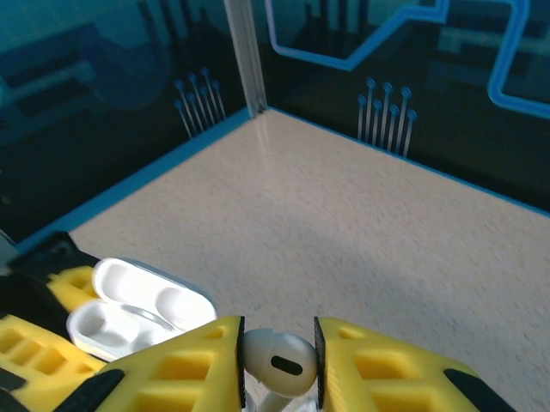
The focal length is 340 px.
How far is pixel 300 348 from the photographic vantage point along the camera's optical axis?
8.3cm

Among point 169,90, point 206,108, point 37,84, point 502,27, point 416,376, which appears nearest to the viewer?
point 416,376

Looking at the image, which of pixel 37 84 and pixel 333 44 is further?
pixel 333 44

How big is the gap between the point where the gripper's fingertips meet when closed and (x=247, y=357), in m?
0.01

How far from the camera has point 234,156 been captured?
0.75 m

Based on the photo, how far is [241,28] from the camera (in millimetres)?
779

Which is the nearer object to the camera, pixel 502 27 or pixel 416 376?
pixel 416 376

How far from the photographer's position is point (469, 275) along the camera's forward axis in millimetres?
468

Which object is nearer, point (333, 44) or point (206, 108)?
point (333, 44)

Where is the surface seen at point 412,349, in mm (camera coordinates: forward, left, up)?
(69, -28, -29)

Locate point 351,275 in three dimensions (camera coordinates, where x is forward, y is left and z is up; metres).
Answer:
(0.494, -0.111, -0.098)

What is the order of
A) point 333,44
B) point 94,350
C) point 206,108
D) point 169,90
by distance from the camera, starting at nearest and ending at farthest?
point 94,350
point 333,44
point 169,90
point 206,108

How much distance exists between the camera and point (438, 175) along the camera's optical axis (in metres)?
0.62

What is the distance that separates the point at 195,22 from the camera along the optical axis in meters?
0.72

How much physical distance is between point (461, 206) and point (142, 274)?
1.813 ft

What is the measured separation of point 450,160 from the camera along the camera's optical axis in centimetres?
61.8

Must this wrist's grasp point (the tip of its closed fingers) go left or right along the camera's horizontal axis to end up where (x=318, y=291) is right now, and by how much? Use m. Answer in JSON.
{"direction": "right", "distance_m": 0.059}

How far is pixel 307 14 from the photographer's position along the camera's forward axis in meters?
0.66

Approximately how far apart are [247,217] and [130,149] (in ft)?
1.10

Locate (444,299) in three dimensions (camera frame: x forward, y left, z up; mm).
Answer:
(449, -226, -121)

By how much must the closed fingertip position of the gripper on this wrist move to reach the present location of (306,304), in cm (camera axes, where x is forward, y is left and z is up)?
(37.7, -4.1, -9.8)

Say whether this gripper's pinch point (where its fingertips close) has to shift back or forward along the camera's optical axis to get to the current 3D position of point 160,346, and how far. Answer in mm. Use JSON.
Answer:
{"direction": "back", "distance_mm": 21}

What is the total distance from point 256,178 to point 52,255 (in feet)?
1.66

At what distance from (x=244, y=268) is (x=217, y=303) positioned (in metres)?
0.07

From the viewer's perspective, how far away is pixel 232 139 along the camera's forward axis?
799mm

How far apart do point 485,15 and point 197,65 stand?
56.3cm

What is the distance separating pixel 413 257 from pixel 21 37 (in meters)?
0.70
